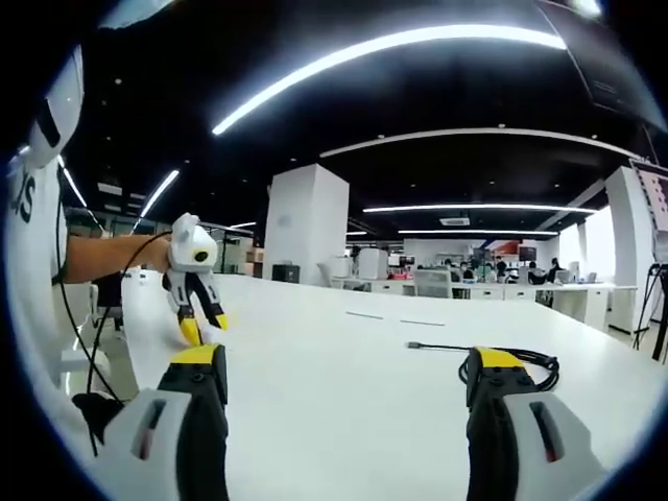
Prompt: Please tell me the depth of the surface at [343, 203] as seen from the camera. In meters, please. A rough figure will do. Answer in a sentence.
Response: Along the camera's viewing axis, the surface at [343, 203] is 4.2 m out.

Prompt: I need to know: is the surface at [531, 278] over 1.5 m from the camera?
Response: Yes

Prompt: Estimate the distance that separates the surface at [424, 82] and the surface at [514, 159]. In meters, please. A rough figure will do. Answer in a sentence.
Response: The surface at [424, 82] and the surface at [514, 159] sit about 2.1 m from each other.

Prompt: If I drew a straight line from the surface at [531, 195] to the surface at [348, 365], how long would it be? In meters, please. A rough figure will do. Answer in a sentence.
Response: In the real scene, the surface at [531, 195] and the surface at [348, 365] are separated by 5.3 m, point to point.

